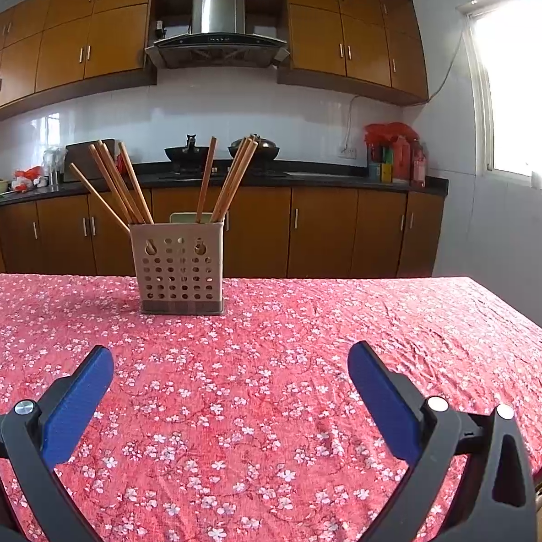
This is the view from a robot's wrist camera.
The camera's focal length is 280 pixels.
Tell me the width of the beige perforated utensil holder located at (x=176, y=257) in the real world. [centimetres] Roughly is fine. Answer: 12 centimetres
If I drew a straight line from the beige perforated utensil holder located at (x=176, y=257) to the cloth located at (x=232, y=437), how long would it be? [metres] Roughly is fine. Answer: 0.25 metres
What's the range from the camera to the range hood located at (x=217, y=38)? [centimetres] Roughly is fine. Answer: 124 centimetres
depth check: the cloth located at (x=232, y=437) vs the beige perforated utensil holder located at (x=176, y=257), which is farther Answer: the beige perforated utensil holder
